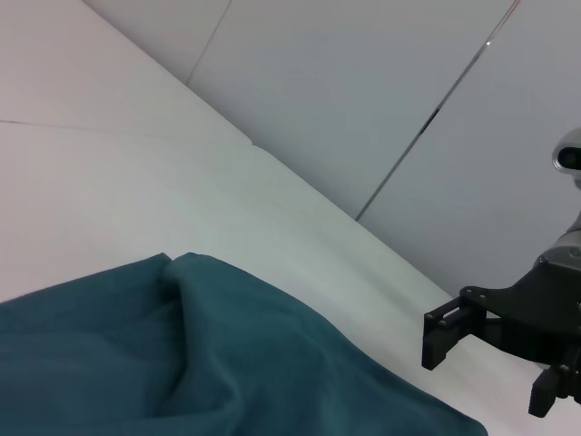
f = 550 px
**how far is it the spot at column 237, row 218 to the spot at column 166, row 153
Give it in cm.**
11.9 centimeters.

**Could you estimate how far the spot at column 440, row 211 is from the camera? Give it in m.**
0.819 meters.

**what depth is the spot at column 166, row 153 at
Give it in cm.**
62.2 centimeters.

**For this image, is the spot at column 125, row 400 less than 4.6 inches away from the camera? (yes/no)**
No.

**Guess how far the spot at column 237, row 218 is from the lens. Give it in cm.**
57.9 centimeters.

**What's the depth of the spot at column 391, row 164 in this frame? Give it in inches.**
33.1 inches.

